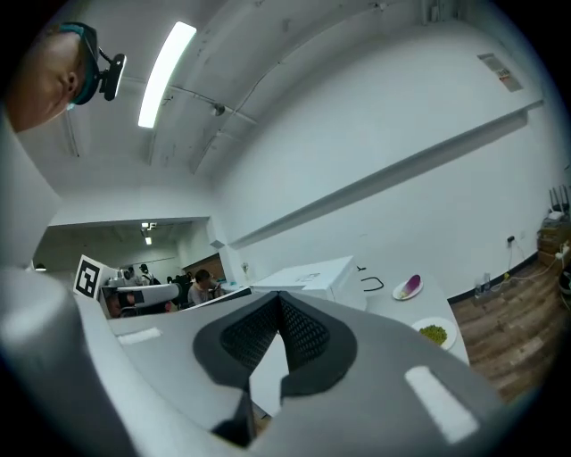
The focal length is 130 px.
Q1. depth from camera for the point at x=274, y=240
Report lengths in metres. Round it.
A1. 2.0

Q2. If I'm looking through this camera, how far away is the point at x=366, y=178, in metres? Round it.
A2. 1.1

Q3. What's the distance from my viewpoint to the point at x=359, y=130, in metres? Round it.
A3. 1.0

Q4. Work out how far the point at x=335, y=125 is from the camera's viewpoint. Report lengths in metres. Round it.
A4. 1.1

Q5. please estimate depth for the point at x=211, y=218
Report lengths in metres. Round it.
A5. 2.5

